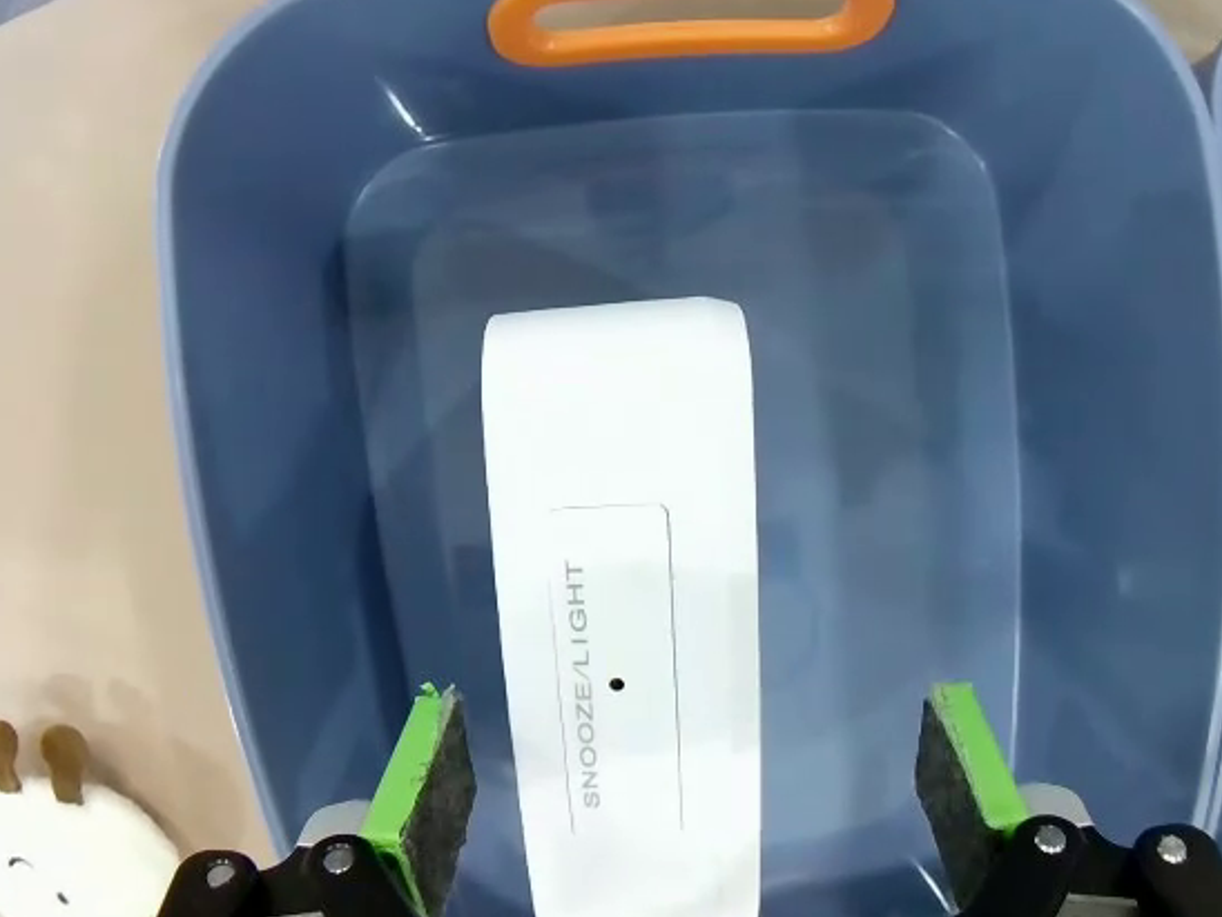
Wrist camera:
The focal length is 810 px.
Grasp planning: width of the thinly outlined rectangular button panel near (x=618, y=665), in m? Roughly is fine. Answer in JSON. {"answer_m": 0.02}
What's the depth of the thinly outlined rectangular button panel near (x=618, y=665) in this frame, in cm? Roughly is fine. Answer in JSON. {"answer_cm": 14}
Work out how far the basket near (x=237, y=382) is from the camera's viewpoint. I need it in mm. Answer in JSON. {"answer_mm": 137}
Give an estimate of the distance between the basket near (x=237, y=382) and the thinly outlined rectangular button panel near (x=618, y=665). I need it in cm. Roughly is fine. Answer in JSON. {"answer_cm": 9}
